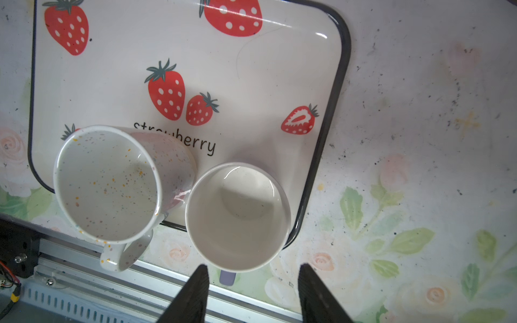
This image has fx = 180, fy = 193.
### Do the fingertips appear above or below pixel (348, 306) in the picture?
above

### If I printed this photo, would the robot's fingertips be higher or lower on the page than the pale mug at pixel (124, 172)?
lower

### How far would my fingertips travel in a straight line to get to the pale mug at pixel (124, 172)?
roughly 196 mm

